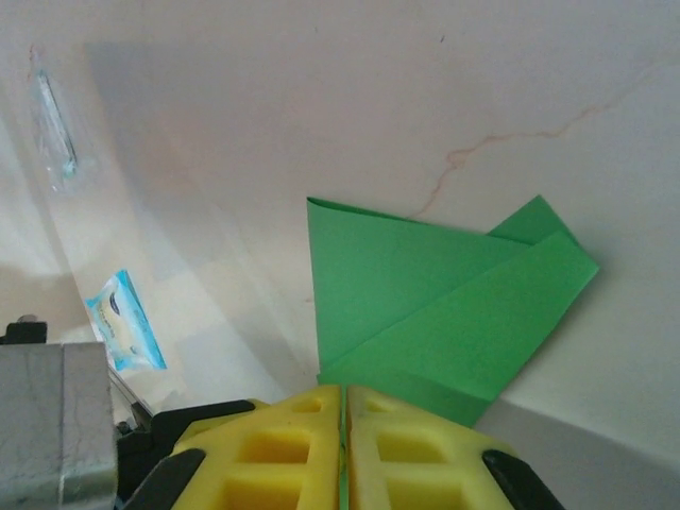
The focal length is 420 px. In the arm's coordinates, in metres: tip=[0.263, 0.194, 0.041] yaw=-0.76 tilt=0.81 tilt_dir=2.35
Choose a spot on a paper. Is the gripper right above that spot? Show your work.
Paper: at (432, 313)
Where the gripper would land: (427, 345)
Error right in the picture ≈ 0.001 m
Error up in the picture ≈ 0.011 m
Picture right, in the arm's axes = (cos(yaw), sin(yaw)) = (cos(-0.76), sin(-0.76)) = (0.725, -0.689)
Picture up, in the arm's axes = (-sin(yaw), cos(yaw)) = (0.689, 0.725)
Move = error right * picture right + error up * picture up = 0.001 * (0.725, -0.689) + 0.011 * (0.689, 0.725) = (0.008, 0.007) m
Goal = tip + move = (0.263, 0.194) + (0.008, 0.007) = (0.271, 0.201) m
Distance to move = sqrt(0.008^2 + 0.007^2) = 0.011 m
Lined up (within 0.02 m)? 0.011 < 0.02, so yes
